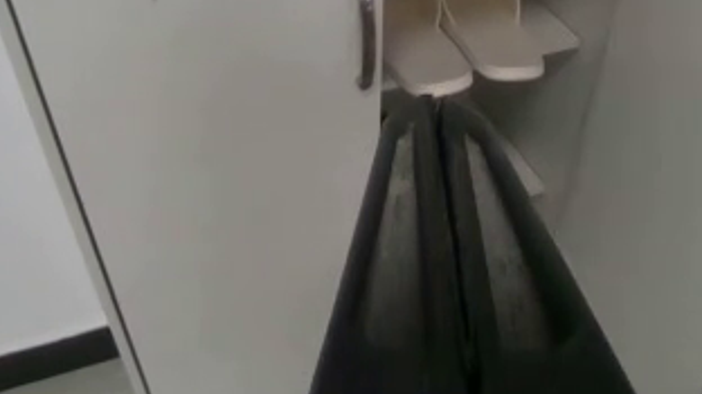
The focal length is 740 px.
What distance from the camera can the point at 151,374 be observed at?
2.631ft

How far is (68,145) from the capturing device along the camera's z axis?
1.863ft

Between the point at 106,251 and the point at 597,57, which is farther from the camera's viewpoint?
the point at 597,57

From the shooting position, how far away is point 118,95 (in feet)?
1.829

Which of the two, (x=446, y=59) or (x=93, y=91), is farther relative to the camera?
(x=446, y=59)

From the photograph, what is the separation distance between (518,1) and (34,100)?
52.7cm

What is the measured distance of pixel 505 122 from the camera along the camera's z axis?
103.8 cm

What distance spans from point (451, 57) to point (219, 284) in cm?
33.5

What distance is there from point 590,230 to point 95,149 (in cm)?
58.5

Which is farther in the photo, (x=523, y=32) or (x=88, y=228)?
(x=523, y=32)

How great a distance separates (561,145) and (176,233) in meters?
0.489

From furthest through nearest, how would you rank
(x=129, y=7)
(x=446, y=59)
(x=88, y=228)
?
1. (x=446, y=59)
2. (x=88, y=228)
3. (x=129, y=7)

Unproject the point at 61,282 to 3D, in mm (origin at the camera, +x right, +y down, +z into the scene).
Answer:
(-432, 127, 1123)

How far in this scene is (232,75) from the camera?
0.587 metres

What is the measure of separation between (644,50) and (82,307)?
0.900 m

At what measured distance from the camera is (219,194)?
667 millimetres

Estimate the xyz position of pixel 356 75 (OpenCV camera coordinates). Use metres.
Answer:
(0.005, -0.106, 0.634)

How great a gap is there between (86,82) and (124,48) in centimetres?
3.8

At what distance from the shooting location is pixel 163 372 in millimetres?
813

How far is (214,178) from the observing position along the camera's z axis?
2.143 ft

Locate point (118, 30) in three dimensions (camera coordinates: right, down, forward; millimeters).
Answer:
(-165, -119, 523)

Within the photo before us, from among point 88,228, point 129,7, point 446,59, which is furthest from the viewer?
point 446,59

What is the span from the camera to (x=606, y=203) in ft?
2.801
